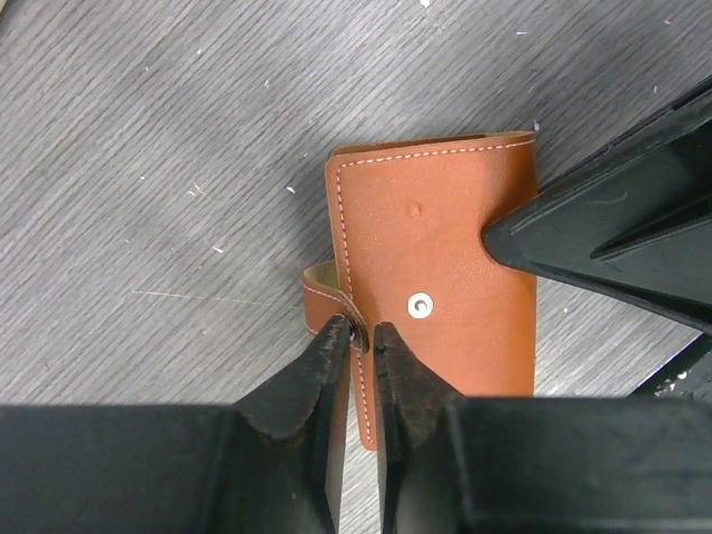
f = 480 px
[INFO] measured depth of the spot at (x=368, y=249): 6 inches
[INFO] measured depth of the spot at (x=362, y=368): 6 inches
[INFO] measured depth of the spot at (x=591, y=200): 5 inches
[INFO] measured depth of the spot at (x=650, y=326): 8 inches
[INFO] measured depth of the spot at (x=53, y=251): 7 inches
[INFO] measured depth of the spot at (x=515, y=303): 7 inches
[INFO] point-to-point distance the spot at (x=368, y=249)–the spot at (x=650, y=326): 6 inches
